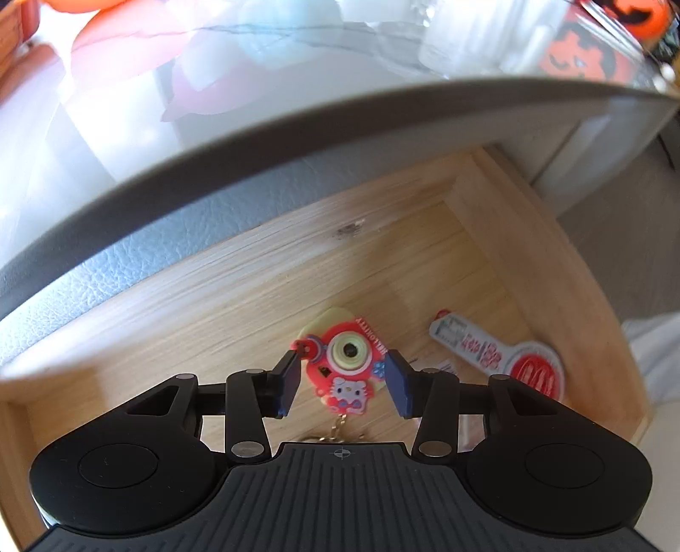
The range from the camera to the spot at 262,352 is 20 cm.
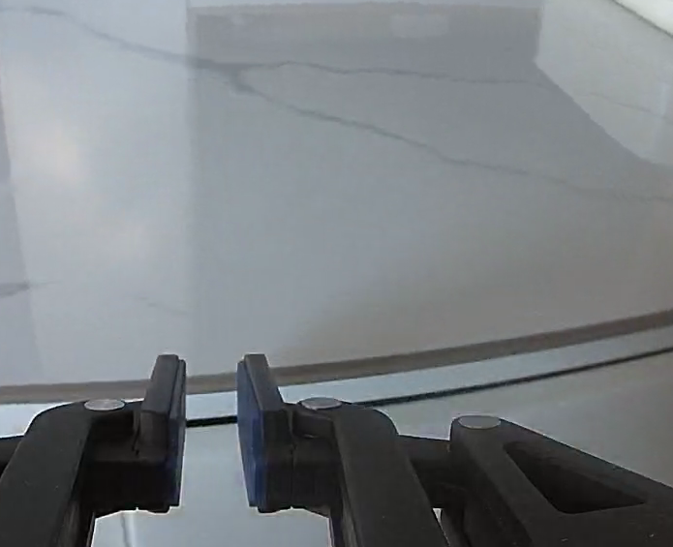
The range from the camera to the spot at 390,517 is 8 cm.
